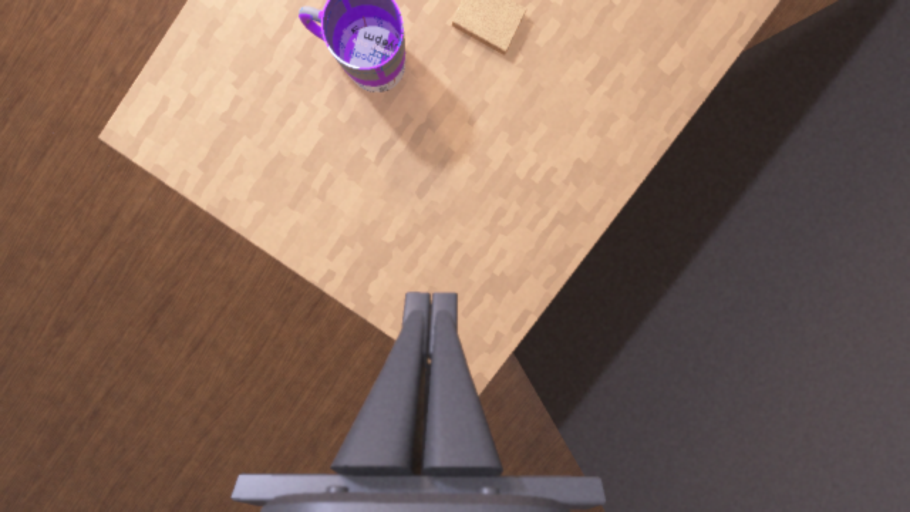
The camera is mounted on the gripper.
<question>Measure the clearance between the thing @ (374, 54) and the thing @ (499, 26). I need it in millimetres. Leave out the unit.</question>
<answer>56</answer>
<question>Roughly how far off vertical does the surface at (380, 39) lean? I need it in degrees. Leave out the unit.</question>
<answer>90</answer>
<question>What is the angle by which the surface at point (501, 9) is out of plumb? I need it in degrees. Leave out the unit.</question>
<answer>90</answer>
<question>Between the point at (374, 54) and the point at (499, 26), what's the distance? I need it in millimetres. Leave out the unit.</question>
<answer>134</answer>
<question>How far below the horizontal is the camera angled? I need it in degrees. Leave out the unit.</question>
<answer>83</answer>
